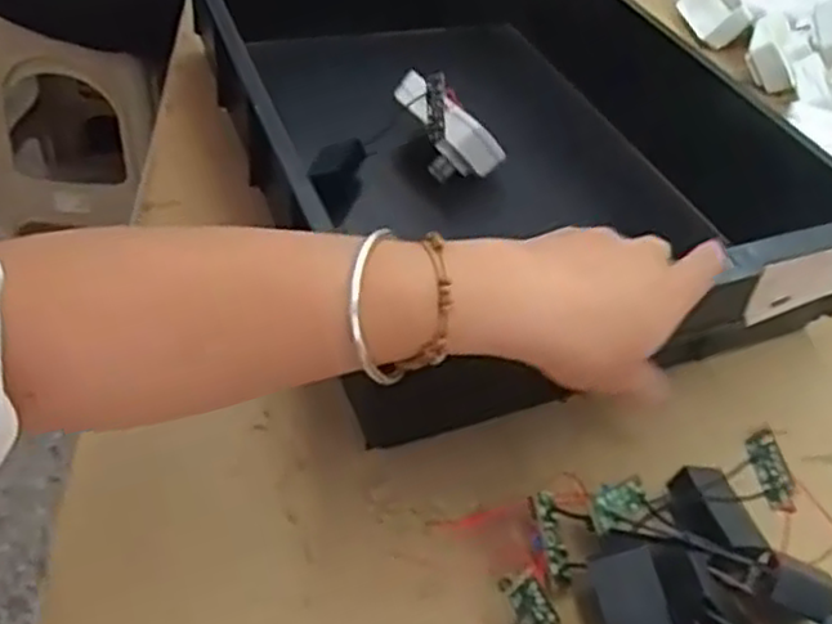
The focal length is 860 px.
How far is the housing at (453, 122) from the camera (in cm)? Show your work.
Opposite edges: (404, 76), (489, 175)
Actual size ≈ 9.4 cm
Size in pixels = √((489 − 404)² + (175 − 76)²) = 130 px
Distance from the camera = focal length × actual size / size in pixels = 860 × 9.4 / 130 = 62.2 cm
